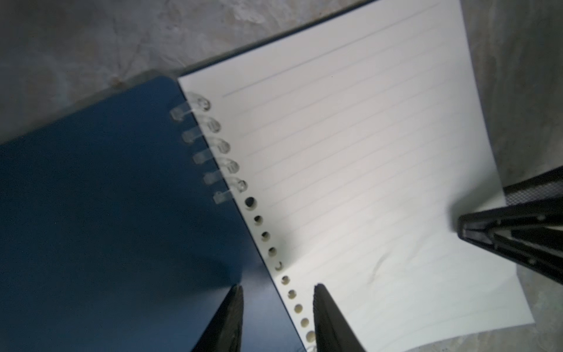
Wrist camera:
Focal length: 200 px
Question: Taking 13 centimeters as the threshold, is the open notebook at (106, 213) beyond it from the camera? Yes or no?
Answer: No

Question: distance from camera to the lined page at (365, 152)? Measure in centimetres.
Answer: Depth: 11.7 centimeters.

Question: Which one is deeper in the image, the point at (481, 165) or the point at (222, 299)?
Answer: The point at (481, 165) is farther.

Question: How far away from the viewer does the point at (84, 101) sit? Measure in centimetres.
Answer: The depth is 8.5 centimeters.

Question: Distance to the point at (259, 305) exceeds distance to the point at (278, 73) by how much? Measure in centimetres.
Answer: That's about 2.1 centimeters.

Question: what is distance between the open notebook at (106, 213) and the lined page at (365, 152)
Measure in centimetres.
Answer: I'd say 13.9 centimeters.

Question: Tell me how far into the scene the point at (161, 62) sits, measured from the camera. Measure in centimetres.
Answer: Maybe 8.9 centimeters.

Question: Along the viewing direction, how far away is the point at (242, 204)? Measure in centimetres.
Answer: I'd say 10.8 centimeters.

